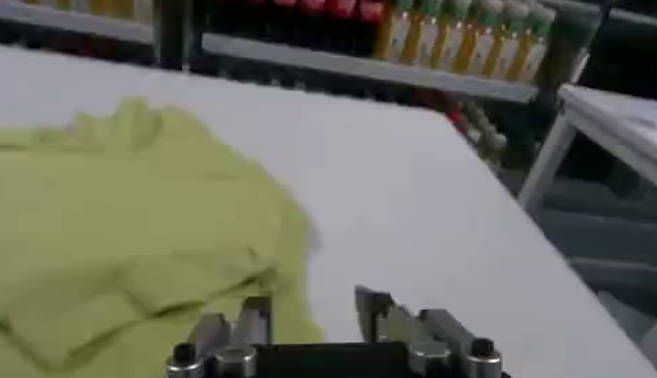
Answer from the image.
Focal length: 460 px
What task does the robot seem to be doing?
Handling or folding a garment
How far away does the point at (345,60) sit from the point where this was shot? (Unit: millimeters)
1160 millimeters
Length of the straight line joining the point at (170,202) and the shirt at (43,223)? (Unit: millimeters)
97 millimeters
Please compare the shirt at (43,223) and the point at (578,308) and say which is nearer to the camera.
The shirt at (43,223)
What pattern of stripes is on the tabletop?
No stripes; it's plain white
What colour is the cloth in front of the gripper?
The cloth is yellowish green.
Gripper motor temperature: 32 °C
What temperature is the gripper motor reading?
The gripper motor is reading 32 °C.
